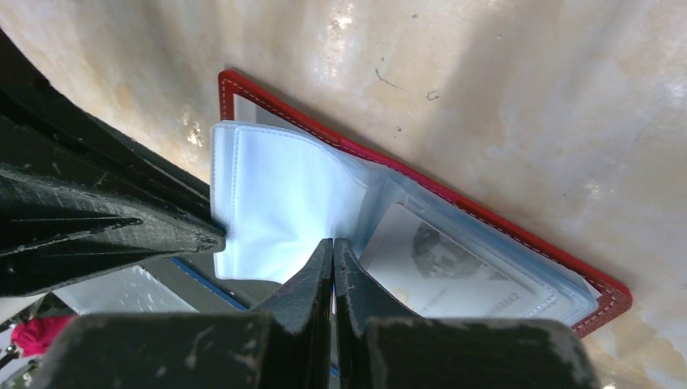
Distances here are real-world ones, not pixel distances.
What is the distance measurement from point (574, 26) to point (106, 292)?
55.0 centimetres

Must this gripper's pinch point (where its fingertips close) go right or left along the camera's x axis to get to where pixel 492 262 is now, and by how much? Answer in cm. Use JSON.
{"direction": "right", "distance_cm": 5.0}

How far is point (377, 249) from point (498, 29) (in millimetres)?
80

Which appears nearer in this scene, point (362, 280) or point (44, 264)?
point (362, 280)

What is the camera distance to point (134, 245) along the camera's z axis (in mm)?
141

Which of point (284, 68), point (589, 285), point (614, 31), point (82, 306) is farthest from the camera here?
point (82, 306)

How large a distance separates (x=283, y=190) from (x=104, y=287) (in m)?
0.434

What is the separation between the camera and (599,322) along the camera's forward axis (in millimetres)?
111

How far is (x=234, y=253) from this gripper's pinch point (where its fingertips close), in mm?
46

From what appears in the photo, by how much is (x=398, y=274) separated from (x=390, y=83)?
0.223 feet

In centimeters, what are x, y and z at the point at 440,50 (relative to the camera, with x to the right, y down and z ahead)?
(2.6, -4.0, 9.4)

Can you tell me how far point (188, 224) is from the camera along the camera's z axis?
0.449ft

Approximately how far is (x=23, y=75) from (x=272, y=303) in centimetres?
10.8

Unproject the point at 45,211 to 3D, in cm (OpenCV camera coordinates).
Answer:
(-10.3, 0.5, 12.0)

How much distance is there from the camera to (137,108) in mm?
189

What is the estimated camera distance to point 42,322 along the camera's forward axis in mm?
2312

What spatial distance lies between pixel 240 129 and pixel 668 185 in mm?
126

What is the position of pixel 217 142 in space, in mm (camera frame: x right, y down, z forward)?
(-47, -20, 131)

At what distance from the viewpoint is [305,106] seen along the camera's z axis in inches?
5.08

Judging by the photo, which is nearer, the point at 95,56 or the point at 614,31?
the point at 614,31

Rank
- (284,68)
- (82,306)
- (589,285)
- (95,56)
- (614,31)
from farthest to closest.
(82,306) → (95,56) → (284,68) → (589,285) → (614,31)

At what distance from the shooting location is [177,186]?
0.465 ft

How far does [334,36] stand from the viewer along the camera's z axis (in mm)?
108

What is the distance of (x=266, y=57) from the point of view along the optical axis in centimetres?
12.6

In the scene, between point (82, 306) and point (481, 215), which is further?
point (82, 306)

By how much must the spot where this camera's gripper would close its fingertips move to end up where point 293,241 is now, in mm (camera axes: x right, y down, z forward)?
(-18, -1, 2)

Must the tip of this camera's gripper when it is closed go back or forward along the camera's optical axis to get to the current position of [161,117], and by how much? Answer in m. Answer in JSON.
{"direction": "forward", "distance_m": 0.033}
